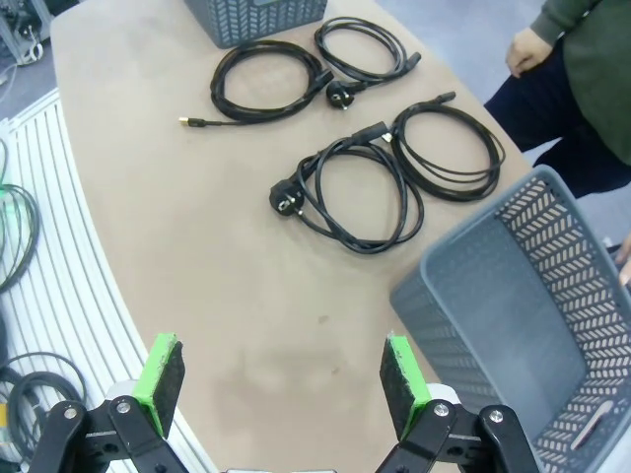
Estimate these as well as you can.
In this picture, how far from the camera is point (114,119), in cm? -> It's about 44.8 cm away.
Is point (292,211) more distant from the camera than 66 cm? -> No
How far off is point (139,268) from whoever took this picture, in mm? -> It's 388 mm away.
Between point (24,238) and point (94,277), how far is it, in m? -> Looks like 0.195 m.
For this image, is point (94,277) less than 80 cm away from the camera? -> Yes
